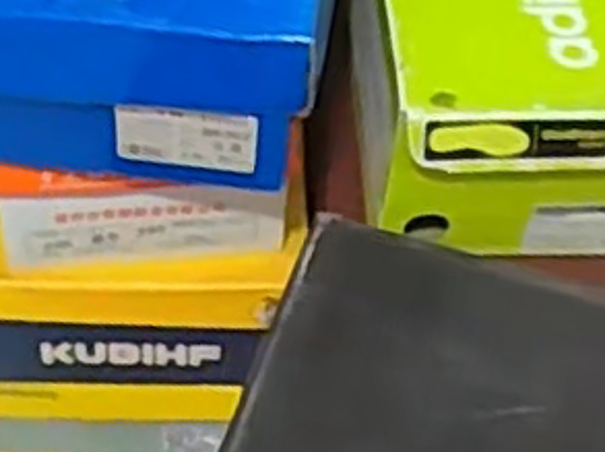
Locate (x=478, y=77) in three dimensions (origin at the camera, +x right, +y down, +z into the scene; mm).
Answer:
(87, -75, 645)

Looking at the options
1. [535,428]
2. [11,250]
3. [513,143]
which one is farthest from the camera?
[11,250]

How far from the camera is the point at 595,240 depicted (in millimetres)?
702

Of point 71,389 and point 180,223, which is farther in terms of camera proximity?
point 71,389

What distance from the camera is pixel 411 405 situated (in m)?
0.334

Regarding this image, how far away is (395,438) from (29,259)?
420 millimetres

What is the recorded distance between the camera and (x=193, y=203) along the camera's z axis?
2.353 feet

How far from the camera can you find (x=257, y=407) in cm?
33.1

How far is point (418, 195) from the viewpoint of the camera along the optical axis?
67.6 centimetres

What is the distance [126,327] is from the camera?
0.763 meters

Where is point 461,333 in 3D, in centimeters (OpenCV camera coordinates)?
(4.3, 2.9, 35.0)

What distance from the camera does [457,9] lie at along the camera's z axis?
0.679 m

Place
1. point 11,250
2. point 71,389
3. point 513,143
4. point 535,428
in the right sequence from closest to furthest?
point 535,428, point 513,143, point 11,250, point 71,389

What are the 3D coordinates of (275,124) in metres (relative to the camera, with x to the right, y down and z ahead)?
(-0.013, -0.049, 0.620)

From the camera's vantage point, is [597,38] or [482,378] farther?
[597,38]

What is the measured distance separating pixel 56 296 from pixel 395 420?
43.9cm

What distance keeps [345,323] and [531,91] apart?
32.8 centimetres

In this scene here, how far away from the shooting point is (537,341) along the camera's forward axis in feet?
1.149

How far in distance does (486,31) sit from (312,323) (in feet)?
1.170

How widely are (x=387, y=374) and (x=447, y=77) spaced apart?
327mm

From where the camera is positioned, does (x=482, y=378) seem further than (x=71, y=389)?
No

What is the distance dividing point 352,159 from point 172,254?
0.389 feet

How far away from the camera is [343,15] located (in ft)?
2.615
